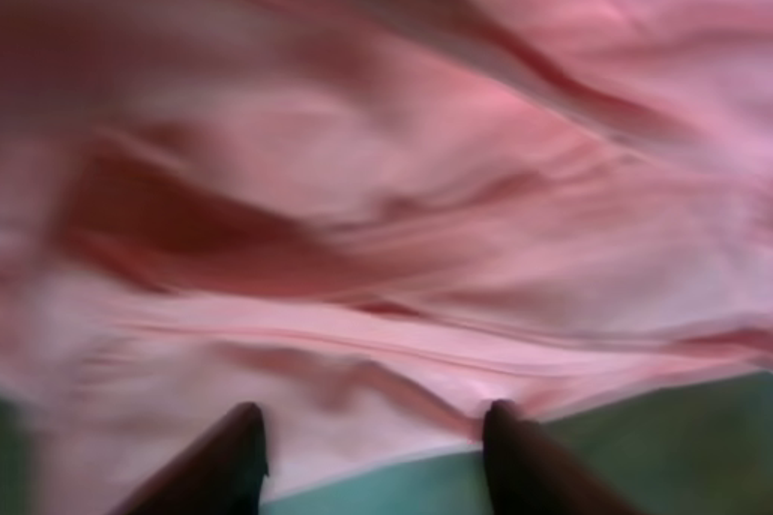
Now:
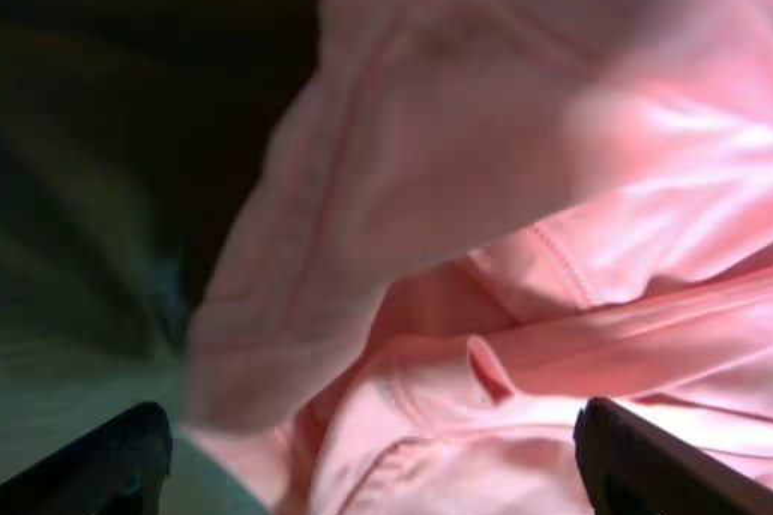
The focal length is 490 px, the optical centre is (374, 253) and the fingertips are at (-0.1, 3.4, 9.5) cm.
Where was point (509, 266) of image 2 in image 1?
[209, 176]
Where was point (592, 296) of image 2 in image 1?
[323, 214]
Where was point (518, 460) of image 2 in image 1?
[267, 363]
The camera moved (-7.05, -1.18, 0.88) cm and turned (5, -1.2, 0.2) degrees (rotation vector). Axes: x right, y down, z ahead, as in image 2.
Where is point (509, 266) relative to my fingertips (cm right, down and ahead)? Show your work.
Match in image 1: (209, 176)
Lens distortion: small
With the camera's turn undone = (209, 176) rotated by (-5, 1.2, -0.2) degrees = (222, 220)
Disparity in x = 222 − 509 = -287 px
Pixels from centre = 222 − 374 = -152 px
Depth = (focal length × move right − pixels from centre × move ahead) / disparity = (490 × (-7.05) − (-152) × 0.88) / (-287) = (-3454.5 − (-133.76)) / (-287) = -3320.74 / (-287) = 11.6 cm
Right of the camera = (x − centre x) × depth / focal length = (509 − 374) × 11.6 / 490 = 3.2 cm
Down from the camera = (y − centre y) × depth / focal length = (266 − 253) × 11.6 / 490 = 0.3 cm
Offset = (right, down, depth) − fingertips = (3.2, 0.3, 11.6) − (-0.1, 3.4, 9.5) = (3.3, -3.1, 2.1) cm
Between the fingers? no
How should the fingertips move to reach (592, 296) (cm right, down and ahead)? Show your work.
Match in image 1: (323, 214)
Lens distortion: small
With the camera's turn undone = (323, 214) rotated by (-5, 1.2, -0.2) degrees = (333, 257)
Disparity in x = 333 − 592 = -259 px
Pixels from centre = 333 − 374 = -41 px
Depth = (focal length × move right − pixels from centre × move ahead) / disparity = (490 × (-7.05) − (-41) × 0.88) / (-259) = (-3454.5 − (-36.08)) / (-259) = -3418.42 / (-259) = 13.2 cm
Right of the camera = (x − centre x) × depth / focal length = (592 − 374) × 13.2 / 490 = 5.9 cm
Down from the camera = (y − centre y) × depth / focal length = (296 − 253) × 13.2 / 490 = 1.2 cm
Offset = (right, down, depth) − fingertips = (5.9, 1.2, 13.2) − (-0.1, 3.4, 9.5) = (6.0, -2.2, 3.7) cm
Between the fingers? no
